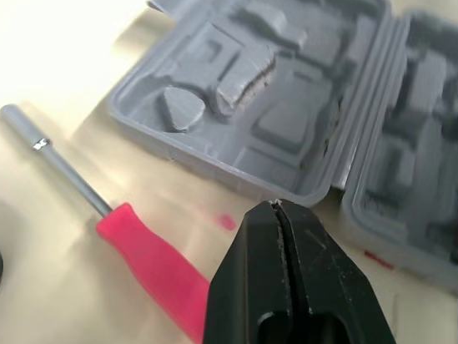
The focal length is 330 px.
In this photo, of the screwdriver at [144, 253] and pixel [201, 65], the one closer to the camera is the screwdriver at [144, 253].
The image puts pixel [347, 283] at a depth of 6.0 centimeters.
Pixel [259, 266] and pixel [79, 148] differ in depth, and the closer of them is pixel [259, 266].
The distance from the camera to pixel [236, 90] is 20.2 centimeters.
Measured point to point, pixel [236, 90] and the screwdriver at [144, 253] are 11.1 centimeters apart.
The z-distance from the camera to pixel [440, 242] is 15.9 centimeters.
